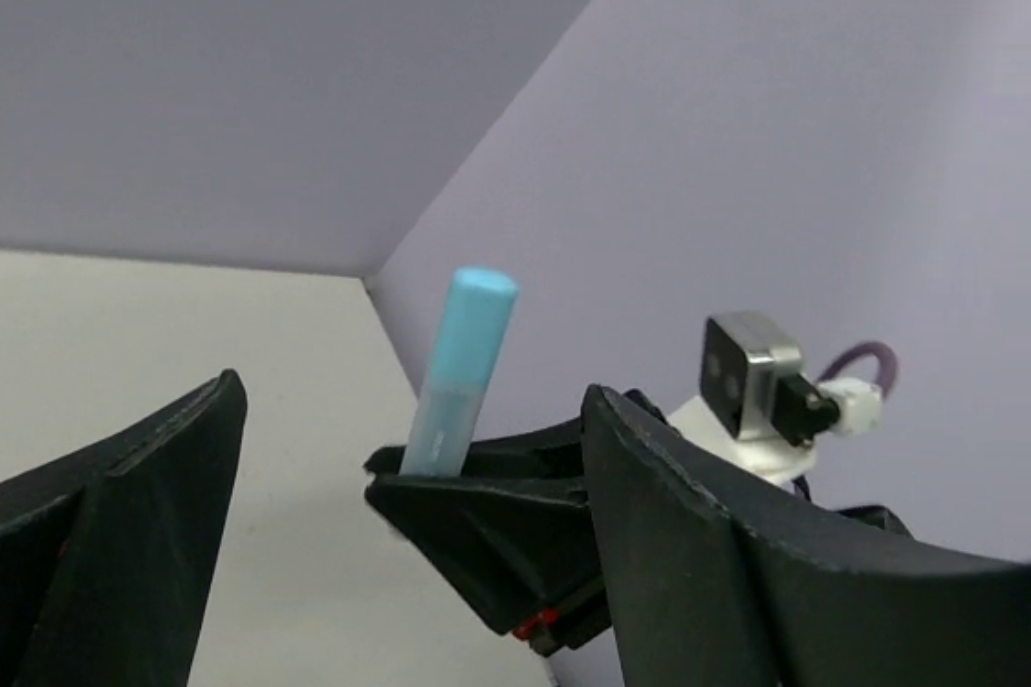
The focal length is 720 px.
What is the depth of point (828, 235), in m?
0.673
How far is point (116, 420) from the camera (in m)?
0.720
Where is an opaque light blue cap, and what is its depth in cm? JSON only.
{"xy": [484, 297], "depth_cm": 24.7}
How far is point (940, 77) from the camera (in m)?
0.613
